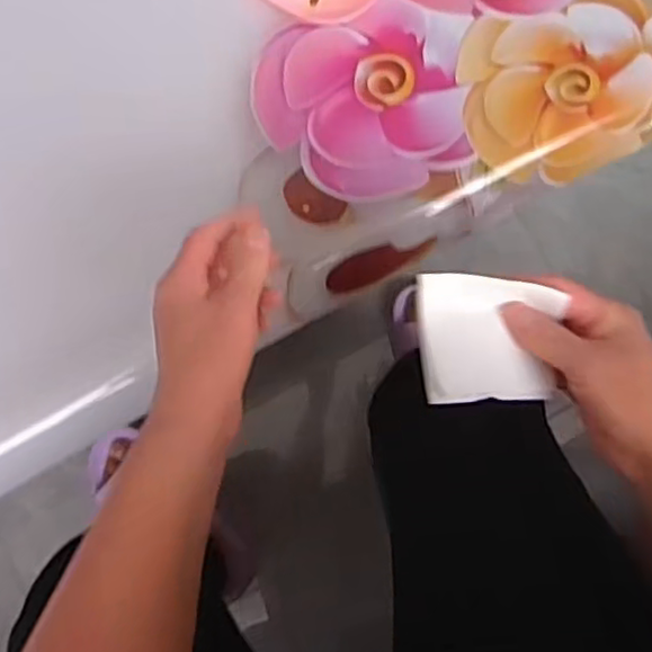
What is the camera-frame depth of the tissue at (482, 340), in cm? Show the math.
Opposite edges: (414, 305), (569, 305)
Real span parallel to the image plane: about 8.8 cm
Span in the image = 569 - 414 = 155 px
Focal length: about 740 px
Depth = focal length * real span / span in the image = 740 * 8.8 / 155 = 42.0 cm
